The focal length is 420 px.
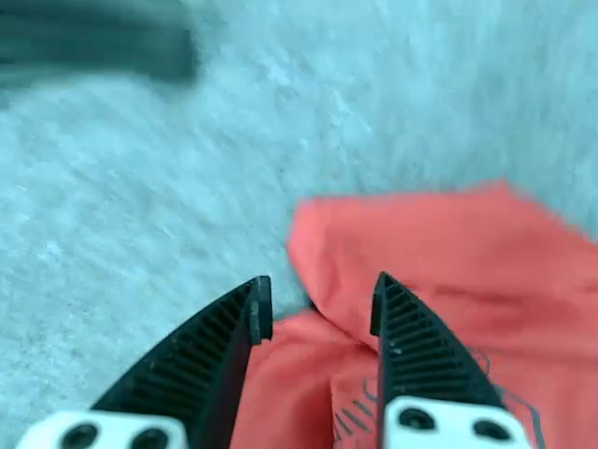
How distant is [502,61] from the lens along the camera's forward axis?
178mm

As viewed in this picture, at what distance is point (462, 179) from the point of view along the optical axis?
191mm

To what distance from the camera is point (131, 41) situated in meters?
0.160

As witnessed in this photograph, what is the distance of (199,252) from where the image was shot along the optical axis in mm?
183

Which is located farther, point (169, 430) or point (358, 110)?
point (358, 110)

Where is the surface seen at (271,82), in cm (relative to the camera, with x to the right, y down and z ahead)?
(-0.7, -5.4, 16.9)

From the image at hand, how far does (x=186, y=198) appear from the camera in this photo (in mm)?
177

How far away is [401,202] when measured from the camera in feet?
0.626

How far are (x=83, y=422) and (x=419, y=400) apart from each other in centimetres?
5.9

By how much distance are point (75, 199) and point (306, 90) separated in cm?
10.3

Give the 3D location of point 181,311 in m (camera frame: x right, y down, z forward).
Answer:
(-0.047, 0.041, 0.189)

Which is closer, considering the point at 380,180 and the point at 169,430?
the point at 169,430

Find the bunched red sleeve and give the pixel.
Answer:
(448, 253)

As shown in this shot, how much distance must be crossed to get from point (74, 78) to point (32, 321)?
103 mm

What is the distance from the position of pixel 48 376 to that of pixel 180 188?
0.104 metres

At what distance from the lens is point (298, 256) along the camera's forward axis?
0.616 feet

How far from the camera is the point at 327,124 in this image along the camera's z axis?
17.6 centimetres
